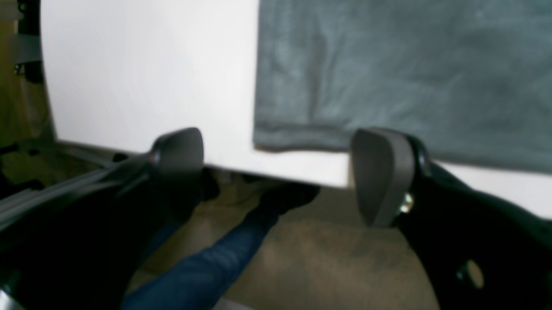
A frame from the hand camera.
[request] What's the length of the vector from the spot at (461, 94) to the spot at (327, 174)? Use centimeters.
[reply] Estimated: 7.2 cm.
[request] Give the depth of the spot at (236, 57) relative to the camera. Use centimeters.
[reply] Estimated at 12.8 cm.
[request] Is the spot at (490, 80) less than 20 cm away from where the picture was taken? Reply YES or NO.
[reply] YES.
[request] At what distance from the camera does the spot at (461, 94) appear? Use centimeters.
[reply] The depth is 10.5 cm.
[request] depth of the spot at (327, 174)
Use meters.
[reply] It's about 0.132 m away.
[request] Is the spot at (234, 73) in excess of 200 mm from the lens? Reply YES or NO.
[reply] NO.
